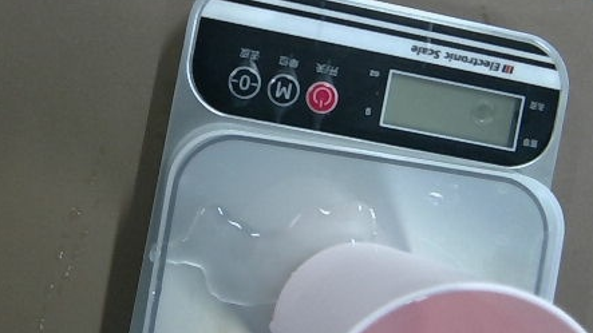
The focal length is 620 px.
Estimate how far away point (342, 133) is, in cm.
23.0
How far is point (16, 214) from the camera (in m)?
0.237
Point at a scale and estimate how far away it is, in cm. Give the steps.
Position in the image: (336, 119)
Edge pixels: (157, 193), (557, 268)
Apparent size = sqrt((557 - 157)**2 + (268 - 193)**2) = 407 px
Actual size ~ 14.6 cm
Depth = focal length * actual size / apparent size = 620 * 14.6 / 407 = 22.2 cm
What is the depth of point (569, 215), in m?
0.264
